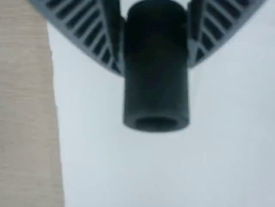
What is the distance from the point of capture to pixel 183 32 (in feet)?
0.213
